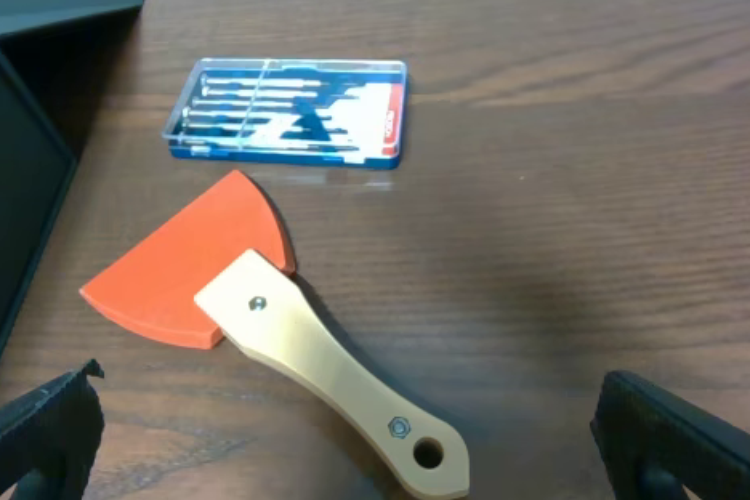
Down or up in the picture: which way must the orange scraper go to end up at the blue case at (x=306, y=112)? up
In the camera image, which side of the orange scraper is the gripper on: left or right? right
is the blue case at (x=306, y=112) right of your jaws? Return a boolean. false
